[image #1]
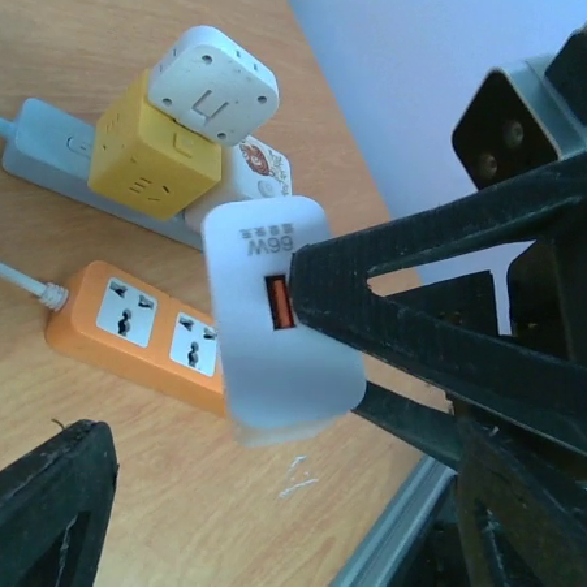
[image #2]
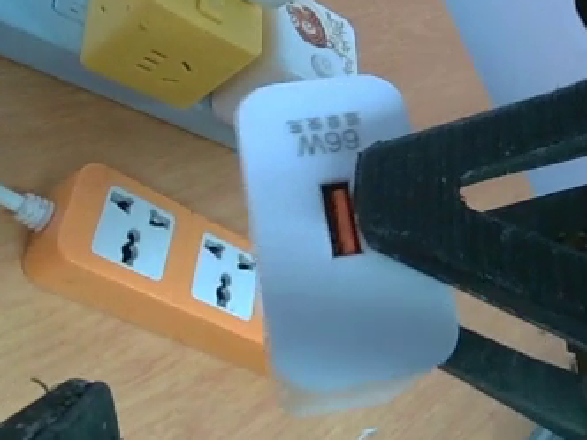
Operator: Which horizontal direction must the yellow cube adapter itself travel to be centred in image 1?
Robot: right
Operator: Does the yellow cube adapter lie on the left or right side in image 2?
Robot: left
